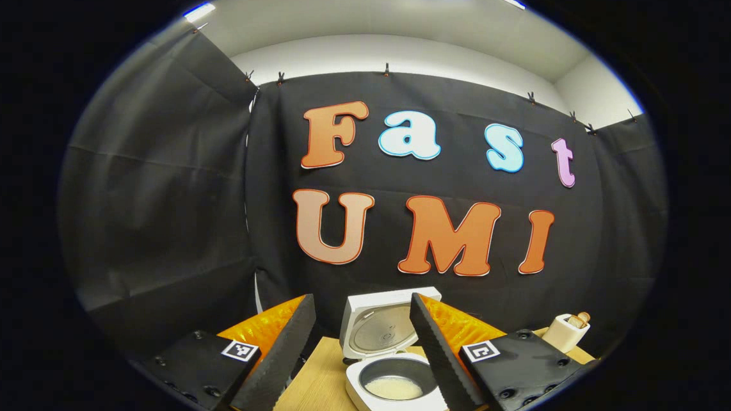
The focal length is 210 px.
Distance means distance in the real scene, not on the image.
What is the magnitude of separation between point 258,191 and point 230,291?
49.6 cm

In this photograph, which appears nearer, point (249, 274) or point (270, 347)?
point (270, 347)

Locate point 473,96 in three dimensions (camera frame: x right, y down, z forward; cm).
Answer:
(46.5, -53.4, 67.6)

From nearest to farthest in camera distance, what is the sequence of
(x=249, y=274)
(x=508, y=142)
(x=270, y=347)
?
(x=270, y=347) < (x=508, y=142) < (x=249, y=274)

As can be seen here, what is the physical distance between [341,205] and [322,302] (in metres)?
0.476

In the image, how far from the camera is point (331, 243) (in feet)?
2.486

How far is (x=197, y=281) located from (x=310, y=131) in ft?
2.545

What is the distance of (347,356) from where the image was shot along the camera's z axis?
1.236ft

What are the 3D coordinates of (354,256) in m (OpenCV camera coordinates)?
(-0.041, 0.213, 0.730)

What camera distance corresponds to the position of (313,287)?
30.76 inches

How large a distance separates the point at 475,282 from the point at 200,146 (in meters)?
1.162

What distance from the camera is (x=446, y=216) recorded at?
26.18 inches

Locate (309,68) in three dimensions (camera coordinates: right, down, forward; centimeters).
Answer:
(-28.9, -83.7, 83.0)

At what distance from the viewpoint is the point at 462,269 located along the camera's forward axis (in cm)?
64.5

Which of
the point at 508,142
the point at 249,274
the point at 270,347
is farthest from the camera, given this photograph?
the point at 249,274

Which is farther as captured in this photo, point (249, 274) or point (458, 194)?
point (249, 274)

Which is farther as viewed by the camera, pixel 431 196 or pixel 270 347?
pixel 431 196

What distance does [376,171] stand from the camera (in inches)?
28.76

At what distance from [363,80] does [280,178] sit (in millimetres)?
637

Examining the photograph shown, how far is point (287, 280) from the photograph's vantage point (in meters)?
0.816

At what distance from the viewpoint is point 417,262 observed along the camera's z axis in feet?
2.213

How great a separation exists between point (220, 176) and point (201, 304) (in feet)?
1.783

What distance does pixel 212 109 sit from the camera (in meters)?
0.564
